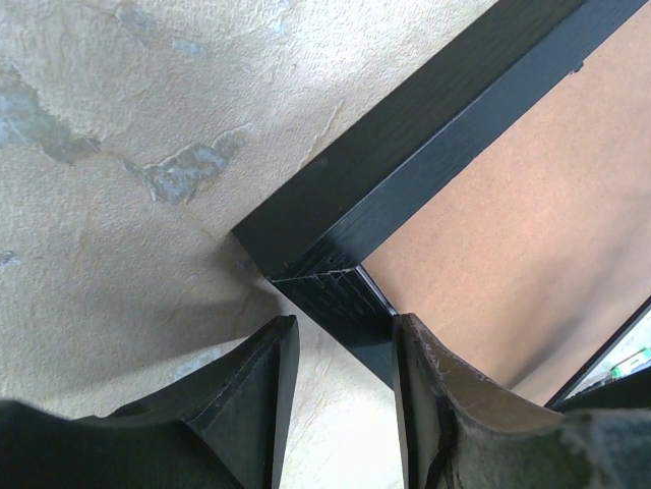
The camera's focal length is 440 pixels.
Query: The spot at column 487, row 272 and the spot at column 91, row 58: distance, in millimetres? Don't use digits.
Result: one hundred seventy-three millimetres
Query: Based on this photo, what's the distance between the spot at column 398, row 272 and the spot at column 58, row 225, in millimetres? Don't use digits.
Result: one hundred six millimetres
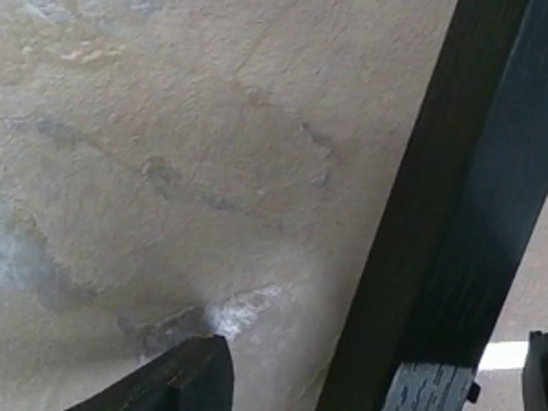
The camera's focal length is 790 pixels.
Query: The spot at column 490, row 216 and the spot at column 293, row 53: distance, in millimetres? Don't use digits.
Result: forty-seven millimetres
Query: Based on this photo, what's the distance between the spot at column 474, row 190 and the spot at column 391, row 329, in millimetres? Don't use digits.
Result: thirty-two millimetres
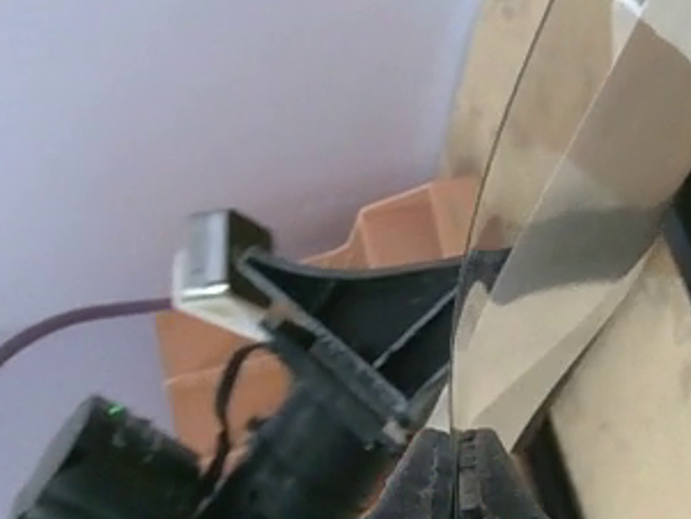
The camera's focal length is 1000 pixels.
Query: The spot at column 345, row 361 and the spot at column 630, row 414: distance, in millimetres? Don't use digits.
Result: two hundred sixty-eight millimetres
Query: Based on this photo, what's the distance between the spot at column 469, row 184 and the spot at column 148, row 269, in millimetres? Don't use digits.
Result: four hundred three millimetres
